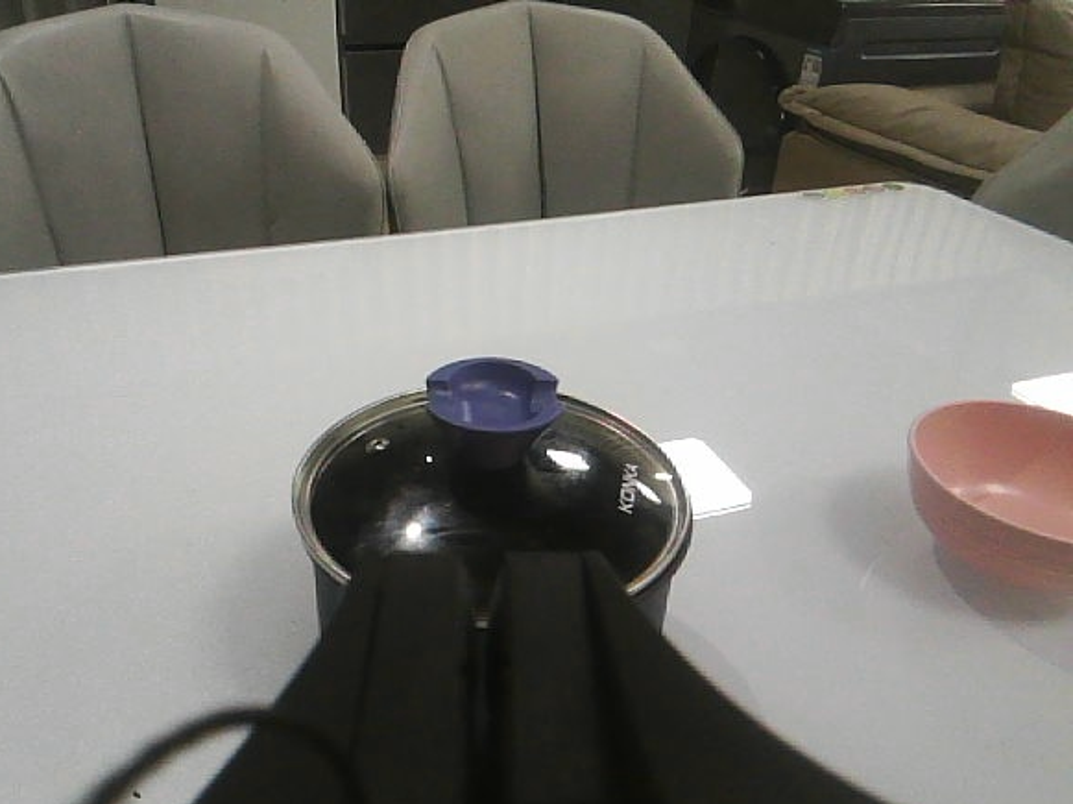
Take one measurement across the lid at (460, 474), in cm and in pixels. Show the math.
Physical size ≈ 17.0 cm
Edge pixels: (298, 472), (676, 477)
Size in the image = √((676 - 298)² + (477 - 472)²) = 378 px
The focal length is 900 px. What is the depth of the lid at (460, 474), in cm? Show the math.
Distance = focal length · physical size / size in the image = 900 · 17.0 / 378 = 40.5 cm
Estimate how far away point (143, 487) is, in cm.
54.0
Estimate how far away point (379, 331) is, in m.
0.726
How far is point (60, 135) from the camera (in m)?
1.023
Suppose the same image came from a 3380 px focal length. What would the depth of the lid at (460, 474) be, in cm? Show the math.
Distance = focal length · physical size / size in the image = 3380 · 17.0 / 378 = 152.0 cm
